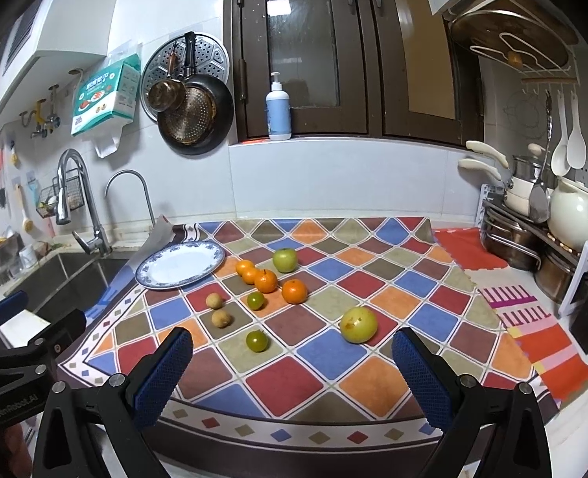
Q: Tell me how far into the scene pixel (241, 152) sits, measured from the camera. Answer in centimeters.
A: 59.6
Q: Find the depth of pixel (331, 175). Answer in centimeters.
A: 60.3
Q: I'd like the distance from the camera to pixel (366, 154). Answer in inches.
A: 22.5
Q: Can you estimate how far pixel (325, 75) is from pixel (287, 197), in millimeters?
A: 372
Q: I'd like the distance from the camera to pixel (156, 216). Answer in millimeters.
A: 690
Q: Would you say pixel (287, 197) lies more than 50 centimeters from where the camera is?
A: Yes.
